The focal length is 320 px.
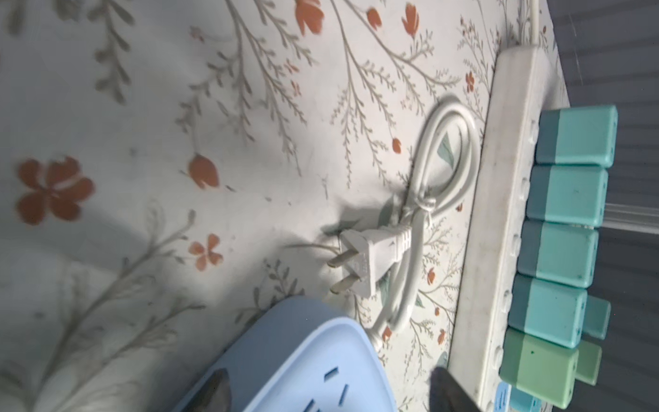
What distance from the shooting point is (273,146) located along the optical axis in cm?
12.6

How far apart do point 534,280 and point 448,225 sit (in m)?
0.086

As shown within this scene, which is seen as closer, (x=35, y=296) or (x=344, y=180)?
(x=35, y=296)

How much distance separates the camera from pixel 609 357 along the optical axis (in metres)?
0.662

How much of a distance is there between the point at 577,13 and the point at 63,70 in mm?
504

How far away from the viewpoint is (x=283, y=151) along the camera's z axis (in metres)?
0.130

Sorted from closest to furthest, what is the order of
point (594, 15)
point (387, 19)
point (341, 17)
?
point (341, 17)
point (387, 19)
point (594, 15)

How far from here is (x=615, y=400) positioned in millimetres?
632

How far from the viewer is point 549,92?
0.268 m

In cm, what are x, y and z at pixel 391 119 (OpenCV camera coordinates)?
(3.4, -4.4, 17.5)

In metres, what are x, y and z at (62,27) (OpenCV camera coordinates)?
(-0.068, -0.042, 0.081)

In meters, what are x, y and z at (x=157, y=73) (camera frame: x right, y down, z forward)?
(-0.052, -0.037, 0.096)

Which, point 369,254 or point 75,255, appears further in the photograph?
point 369,254

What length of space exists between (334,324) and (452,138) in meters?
0.163

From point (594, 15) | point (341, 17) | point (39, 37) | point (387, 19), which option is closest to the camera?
point (39, 37)

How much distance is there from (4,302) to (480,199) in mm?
272

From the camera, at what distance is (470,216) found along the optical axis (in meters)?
0.265

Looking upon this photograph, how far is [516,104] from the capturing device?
24.5 cm

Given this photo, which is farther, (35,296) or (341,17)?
(341,17)

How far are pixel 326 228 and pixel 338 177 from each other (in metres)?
0.023

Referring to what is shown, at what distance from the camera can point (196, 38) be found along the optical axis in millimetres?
102

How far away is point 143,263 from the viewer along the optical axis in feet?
0.328

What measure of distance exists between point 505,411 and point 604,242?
66.2 centimetres
